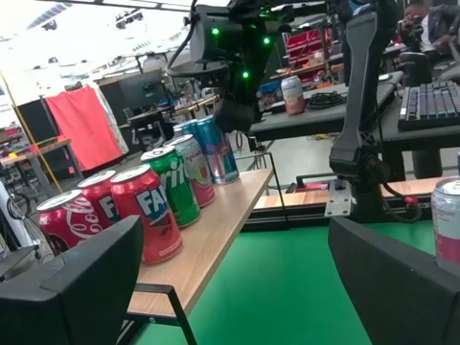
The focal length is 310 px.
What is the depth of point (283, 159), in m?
3.432
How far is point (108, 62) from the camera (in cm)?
501.7
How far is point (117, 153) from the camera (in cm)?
520.7
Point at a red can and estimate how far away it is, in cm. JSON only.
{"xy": [139, 195], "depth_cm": 37.7}
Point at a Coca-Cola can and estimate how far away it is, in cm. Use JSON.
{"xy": [70, 223], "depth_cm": 35.6}
